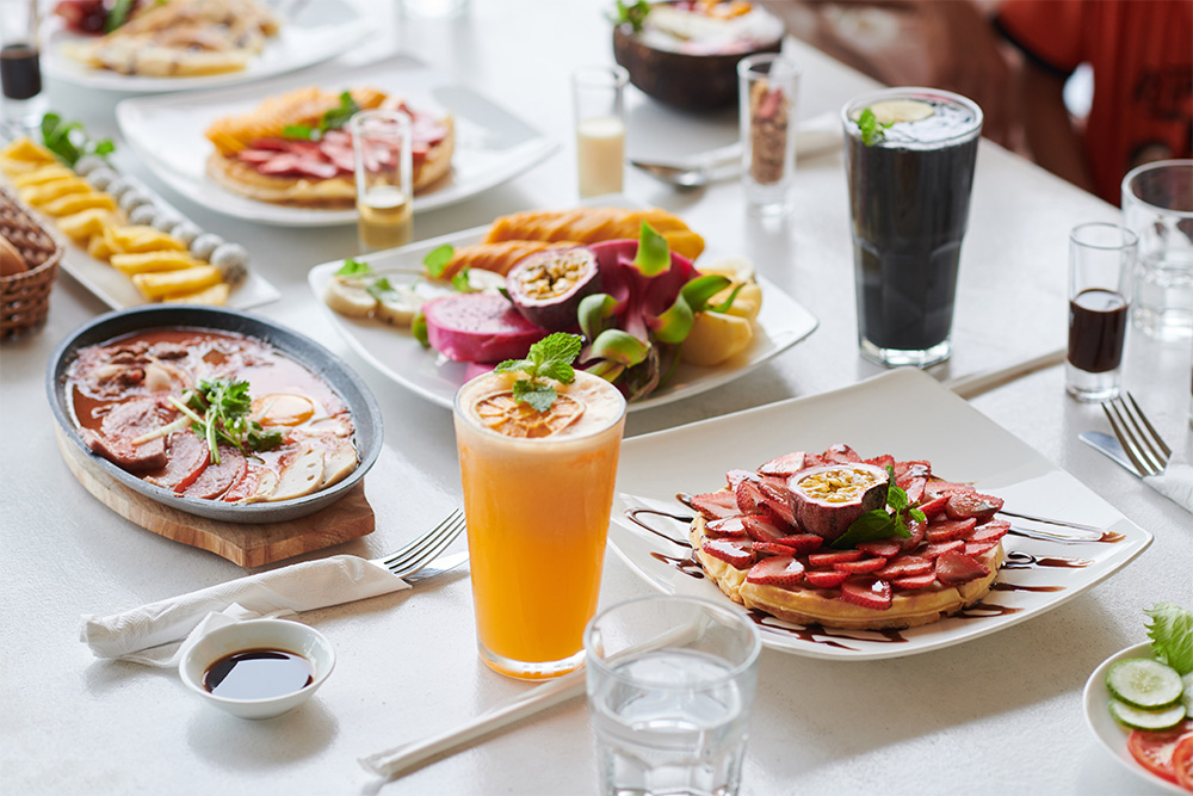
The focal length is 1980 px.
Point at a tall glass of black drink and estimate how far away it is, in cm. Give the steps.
Pixel: (908, 217)
Endpoints: (903, 363), (913, 88)
Size in pixels = √((913 − 903)² + (363 − 88)²) = 275 px
Actual size ≈ 15.5 cm
Distance = focal length × actual size ÷ size in pixels = 1980 × 15.5 ÷ 275 = 111.6 cm
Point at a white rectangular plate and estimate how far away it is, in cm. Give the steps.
Pixel: (871, 431)
Endpoints: (618, 474), (1148, 536)
Size in pixels = √((1148 − 618)² + (536 − 474)²) = 534 px
Actual size ≈ 27.3 cm
Distance = focal length × actual size ÷ size in pixels = 1980 × 27.3 ÷ 534 = 101.2 cm
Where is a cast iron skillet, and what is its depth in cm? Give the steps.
Pixel: (248, 328)
Endpoints: (55, 352), (379, 448)
Size in pixels = √((379 − 55)² + (448 − 352)²) = 338 px
Actual size ≈ 18.3 cm
Distance = focal length × actual size ÷ size in pixels = 1980 × 18.3 ÷ 338 = 107.2 cm
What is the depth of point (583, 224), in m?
1.177
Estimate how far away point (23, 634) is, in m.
0.935
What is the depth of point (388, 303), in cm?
116.0
